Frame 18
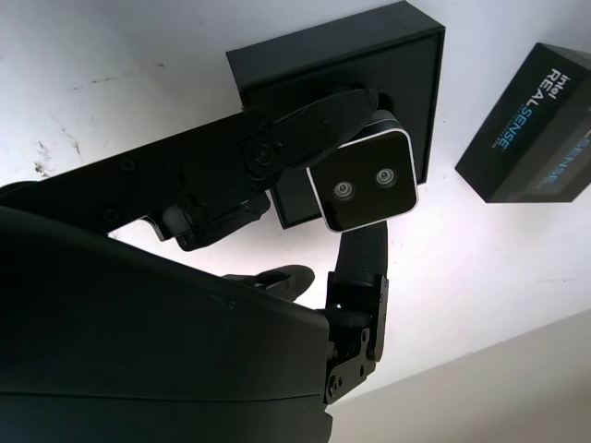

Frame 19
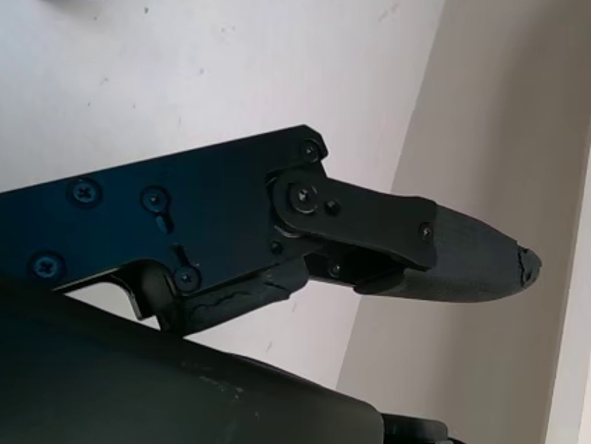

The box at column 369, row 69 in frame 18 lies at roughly 16 centimetres from the camera.
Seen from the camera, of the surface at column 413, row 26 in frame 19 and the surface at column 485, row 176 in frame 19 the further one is the surface at column 485, row 176 in frame 19.
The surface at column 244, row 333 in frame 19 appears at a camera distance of 46 centimetres.
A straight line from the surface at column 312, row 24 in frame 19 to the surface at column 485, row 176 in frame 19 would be 53 centimetres long.
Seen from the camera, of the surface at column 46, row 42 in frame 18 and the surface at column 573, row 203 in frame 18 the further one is the surface at column 573, row 203 in frame 18.
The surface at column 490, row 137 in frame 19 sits 91 centimetres from the camera.
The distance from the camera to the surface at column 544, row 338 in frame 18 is 58 centimetres.
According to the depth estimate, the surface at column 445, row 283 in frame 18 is 36 centimetres from the camera.
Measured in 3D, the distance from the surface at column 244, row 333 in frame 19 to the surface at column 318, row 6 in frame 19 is 27 centimetres.
